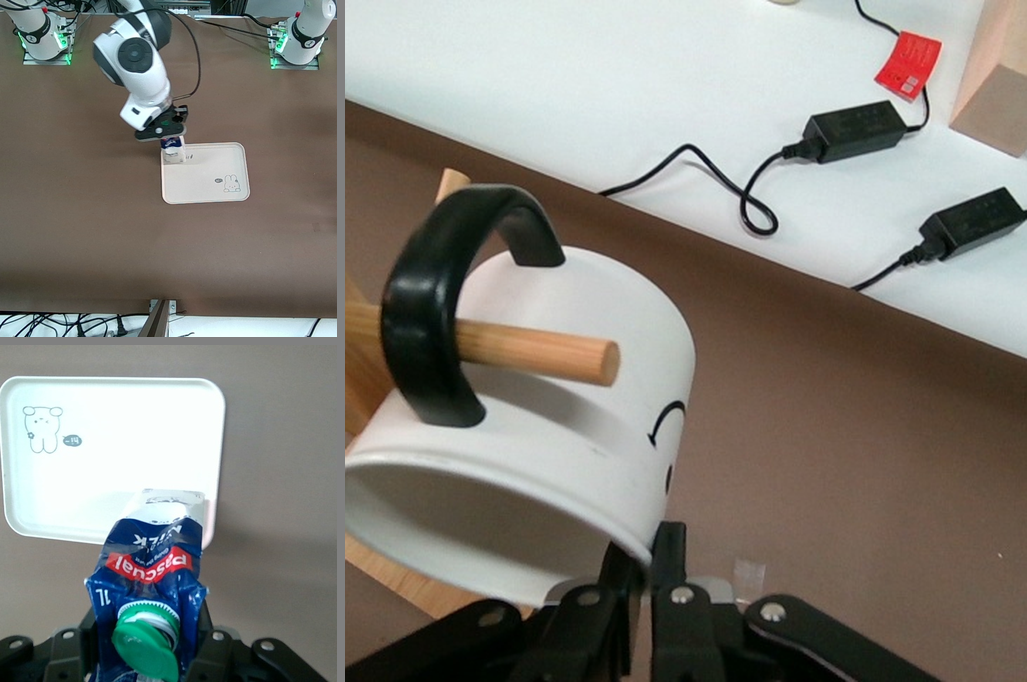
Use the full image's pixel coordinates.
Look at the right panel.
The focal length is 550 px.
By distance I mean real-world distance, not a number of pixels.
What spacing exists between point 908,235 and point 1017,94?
0.682 feet

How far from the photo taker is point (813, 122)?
587 mm

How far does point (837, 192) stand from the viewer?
0.587 meters

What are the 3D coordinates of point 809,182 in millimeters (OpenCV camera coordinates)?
(131, -168, 586)

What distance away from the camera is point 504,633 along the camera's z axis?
10.5cm

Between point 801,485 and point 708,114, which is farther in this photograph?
point 708,114

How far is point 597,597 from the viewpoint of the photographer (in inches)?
4.59

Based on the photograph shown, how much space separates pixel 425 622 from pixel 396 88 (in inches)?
19.61

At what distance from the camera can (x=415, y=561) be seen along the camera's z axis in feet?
0.552

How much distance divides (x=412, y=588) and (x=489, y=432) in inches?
12.44

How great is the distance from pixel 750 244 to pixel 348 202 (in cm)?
37.0

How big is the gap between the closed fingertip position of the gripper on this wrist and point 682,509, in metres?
0.267

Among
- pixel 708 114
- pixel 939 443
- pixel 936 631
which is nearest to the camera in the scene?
pixel 936 631

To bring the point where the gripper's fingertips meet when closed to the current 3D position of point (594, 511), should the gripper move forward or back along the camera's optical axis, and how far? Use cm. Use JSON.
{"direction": "back", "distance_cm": 4.1}

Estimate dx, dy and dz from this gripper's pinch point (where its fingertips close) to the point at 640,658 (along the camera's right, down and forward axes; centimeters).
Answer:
(-2.1, 15.6, 21.2)

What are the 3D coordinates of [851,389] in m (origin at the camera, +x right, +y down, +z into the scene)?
(0.147, 0.042, 0.489)

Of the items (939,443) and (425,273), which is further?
(939,443)

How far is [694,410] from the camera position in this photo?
45.7 centimetres

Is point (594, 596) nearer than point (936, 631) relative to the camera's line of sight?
Yes

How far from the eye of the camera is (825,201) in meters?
0.580

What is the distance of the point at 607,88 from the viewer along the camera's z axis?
59.7cm

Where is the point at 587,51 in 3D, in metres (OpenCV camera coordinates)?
(-0.111, -0.324, 0.616)

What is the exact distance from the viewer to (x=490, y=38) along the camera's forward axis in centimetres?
60.1

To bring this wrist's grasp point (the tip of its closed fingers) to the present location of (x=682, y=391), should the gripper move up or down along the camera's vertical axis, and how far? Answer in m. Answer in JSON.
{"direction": "up", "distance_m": 0.049}

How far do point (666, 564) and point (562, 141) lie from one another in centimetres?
51.2

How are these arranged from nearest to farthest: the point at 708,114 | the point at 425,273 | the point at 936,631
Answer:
the point at 425,273 < the point at 936,631 < the point at 708,114

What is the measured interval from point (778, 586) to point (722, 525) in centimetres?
6.1
